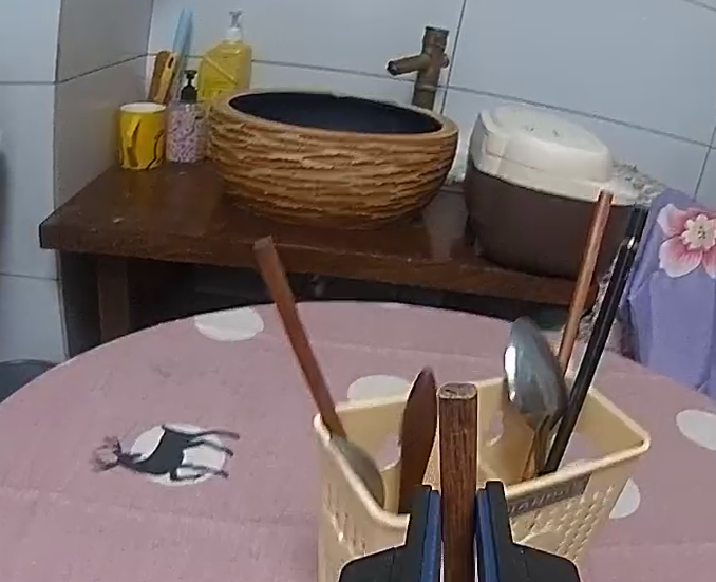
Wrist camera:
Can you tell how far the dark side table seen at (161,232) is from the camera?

32.9 inches

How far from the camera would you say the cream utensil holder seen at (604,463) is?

10.1 inches

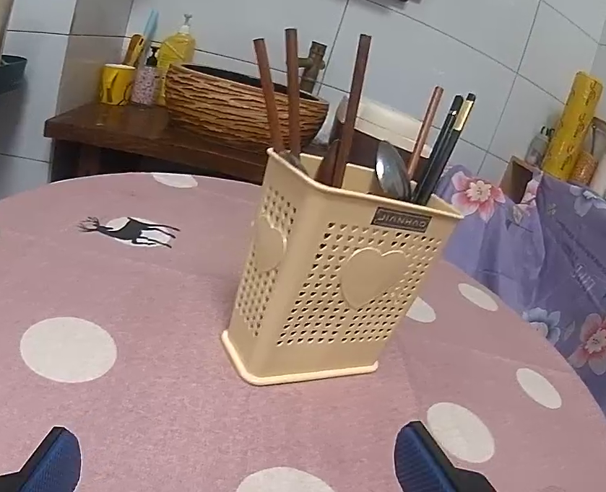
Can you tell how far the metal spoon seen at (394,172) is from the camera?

13.7 inches

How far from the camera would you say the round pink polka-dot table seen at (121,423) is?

9.2 inches

